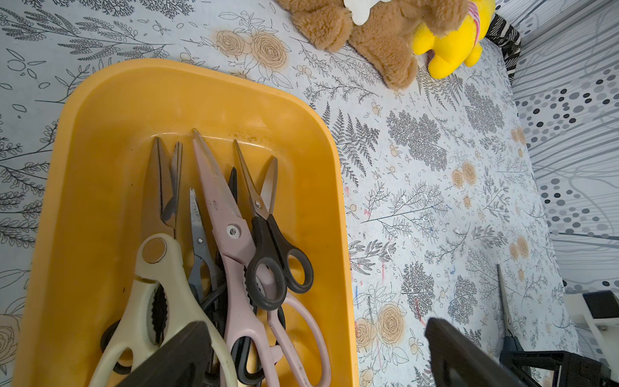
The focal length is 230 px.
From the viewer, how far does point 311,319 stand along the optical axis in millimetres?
184

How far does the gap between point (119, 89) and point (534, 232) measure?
0.68 m

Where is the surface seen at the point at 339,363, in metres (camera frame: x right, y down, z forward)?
(0.022, 0.115, 0.168)

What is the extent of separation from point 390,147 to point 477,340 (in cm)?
28.1

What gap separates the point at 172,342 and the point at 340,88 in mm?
297

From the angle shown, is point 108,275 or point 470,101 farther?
point 470,101

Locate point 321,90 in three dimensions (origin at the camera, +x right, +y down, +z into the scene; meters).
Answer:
(0.015, -0.117, 0.288)

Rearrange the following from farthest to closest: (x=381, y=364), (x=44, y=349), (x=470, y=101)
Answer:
(x=470, y=101) → (x=381, y=364) → (x=44, y=349)

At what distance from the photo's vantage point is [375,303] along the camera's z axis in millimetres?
258

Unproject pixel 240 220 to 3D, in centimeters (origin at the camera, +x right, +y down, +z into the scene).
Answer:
(-5.4, 2.0, 18.6)

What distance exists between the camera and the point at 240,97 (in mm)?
176

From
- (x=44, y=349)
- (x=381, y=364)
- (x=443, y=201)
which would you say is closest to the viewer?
(x=44, y=349)

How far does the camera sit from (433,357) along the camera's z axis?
88 millimetres

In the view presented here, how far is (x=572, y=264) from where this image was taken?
0.53 m

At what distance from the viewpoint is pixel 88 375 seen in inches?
5.47

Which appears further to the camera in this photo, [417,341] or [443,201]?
[443,201]

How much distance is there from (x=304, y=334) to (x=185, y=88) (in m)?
0.20

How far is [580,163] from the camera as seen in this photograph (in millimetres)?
531

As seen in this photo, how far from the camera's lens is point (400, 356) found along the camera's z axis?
25.8cm

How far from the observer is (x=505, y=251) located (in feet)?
1.35

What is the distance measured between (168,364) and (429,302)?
307 millimetres

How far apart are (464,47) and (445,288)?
340 mm

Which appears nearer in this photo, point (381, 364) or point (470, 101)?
point (381, 364)
